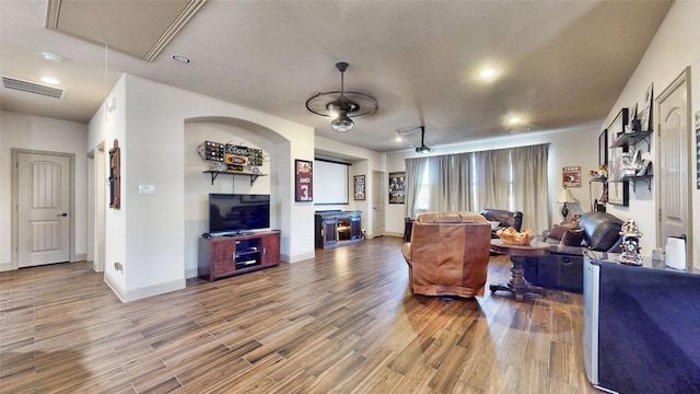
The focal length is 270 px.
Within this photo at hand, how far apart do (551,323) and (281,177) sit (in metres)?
4.43

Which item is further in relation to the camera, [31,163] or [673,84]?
[31,163]

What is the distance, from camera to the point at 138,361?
2018 mm

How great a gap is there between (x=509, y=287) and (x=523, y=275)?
290mm

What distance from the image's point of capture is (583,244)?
3.47 meters

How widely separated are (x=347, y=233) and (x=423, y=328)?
502 centimetres

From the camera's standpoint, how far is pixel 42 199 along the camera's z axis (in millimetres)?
4777

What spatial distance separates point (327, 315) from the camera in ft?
9.07

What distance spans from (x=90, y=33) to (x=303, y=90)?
205cm

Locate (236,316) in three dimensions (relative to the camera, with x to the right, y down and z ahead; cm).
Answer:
(-114, 121, 274)

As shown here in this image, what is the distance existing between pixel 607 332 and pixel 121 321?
12.9 feet

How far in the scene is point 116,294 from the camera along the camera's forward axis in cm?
336

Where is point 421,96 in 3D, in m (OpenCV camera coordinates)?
(1.01, -1.41, 3.84)

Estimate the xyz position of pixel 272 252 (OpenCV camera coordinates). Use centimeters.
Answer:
(-131, 94, 462)

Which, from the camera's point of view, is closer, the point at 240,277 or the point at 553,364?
the point at 553,364

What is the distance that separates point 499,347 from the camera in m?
2.17

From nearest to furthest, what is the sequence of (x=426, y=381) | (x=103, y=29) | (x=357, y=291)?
(x=426, y=381), (x=103, y=29), (x=357, y=291)

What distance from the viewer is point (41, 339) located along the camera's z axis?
2320mm

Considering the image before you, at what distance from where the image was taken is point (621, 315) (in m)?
1.59

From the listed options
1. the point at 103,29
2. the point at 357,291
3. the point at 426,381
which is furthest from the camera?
the point at 357,291

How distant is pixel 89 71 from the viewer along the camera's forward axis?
10.2ft

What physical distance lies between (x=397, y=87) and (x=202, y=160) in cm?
311

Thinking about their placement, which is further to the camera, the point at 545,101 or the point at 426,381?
the point at 545,101
